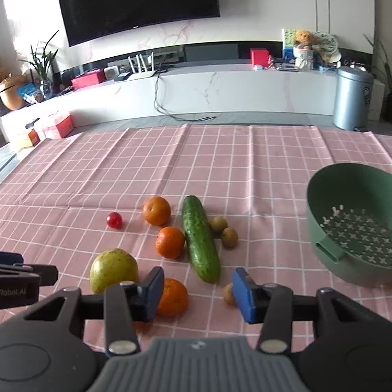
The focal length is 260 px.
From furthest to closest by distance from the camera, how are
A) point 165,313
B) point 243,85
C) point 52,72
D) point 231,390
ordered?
point 52,72 → point 243,85 → point 165,313 → point 231,390

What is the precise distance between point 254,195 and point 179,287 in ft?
0.710

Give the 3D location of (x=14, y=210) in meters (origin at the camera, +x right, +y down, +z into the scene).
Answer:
(-0.427, 0.026, 0.495)

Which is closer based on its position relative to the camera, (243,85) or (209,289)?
(209,289)

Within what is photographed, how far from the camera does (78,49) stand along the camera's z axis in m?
1.777

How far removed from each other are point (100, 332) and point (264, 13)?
1992 millimetres

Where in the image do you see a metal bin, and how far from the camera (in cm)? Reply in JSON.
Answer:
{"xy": [352, 97], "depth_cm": 129.3}

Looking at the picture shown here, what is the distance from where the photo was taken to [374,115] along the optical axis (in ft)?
5.030

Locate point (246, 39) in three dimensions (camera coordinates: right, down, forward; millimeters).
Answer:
(367, -1161, 1618)

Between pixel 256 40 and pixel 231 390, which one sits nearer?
pixel 231 390

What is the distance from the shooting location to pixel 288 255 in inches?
12.99

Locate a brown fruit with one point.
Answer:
[228, 292]

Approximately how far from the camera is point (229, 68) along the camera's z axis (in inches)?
64.73

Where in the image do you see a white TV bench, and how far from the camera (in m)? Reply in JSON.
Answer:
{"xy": [203, 90], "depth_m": 1.693}

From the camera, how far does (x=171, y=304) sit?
0.877 ft

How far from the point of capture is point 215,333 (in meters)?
0.262

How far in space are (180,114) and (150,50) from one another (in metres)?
0.601

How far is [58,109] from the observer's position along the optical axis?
1889 mm

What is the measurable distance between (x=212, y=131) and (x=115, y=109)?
1473 millimetres

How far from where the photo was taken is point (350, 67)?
1.330 metres
